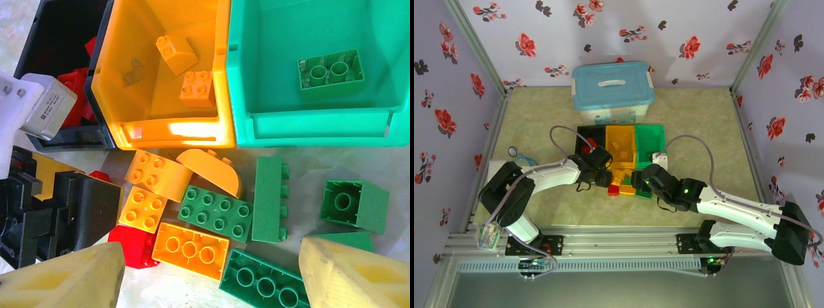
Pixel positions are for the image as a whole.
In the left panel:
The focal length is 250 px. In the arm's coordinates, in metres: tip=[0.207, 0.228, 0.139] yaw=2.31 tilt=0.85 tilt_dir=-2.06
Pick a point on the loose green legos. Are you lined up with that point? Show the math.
Loose green legos: at (215, 215)
Where the gripper would land if it went straight down: (267, 247)
Gap right in the picture ≈ -0.037 m
Gap up in the picture ≈ 0.026 m
Picture right, in the arm's axes = (cos(yaw), sin(yaw)) = (cos(2.31), sin(2.31)) = (-0.674, 0.739)
Picture up, in the arm's axes = (-sin(yaw), cos(yaw)) = (-0.739, -0.674)
Move = gap right × picture right + gap up × picture up = -0.037 × (-0.674, 0.739) + 0.026 × (-0.739, -0.674) = (0.006, -0.045) m
Goal = tip + move = (0.207, 0.228) + (0.006, -0.045) = (0.213, 0.183) m
Distance to move = √(0.006² + (-0.045)²) = 0.045 m
Lined up (within 0.02 m)? 0.045 ≥ 0.02, so no
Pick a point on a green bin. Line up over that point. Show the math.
Green bin: at (307, 122)
Where the gripper would land if it went straight down: (267, 247)
Gap right in the picture ≈ 0.044 m
Gap up in the picture ≈ 0.086 m
Picture right, in the arm's axes = (cos(yaw), sin(yaw)) = (cos(2.31), sin(2.31)) = (-0.674, 0.739)
Picture up, in the arm's axes = (-sin(yaw), cos(yaw)) = (-0.739, -0.674)
Move = gap right × picture right + gap up × picture up = 0.044 × (-0.674, 0.739) + 0.086 × (-0.739, -0.674) = (-0.093, -0.025) m
Goal = tip + move = (0.207, 0.228) + (-0.093, -0.025) = (0.114, 0.203) m
Distance to move = √((-0.093)² + (-0.025)²) = 0.096 m
Lined up already (within 0.02 m)? 0.096 ≥ 0.02, so no
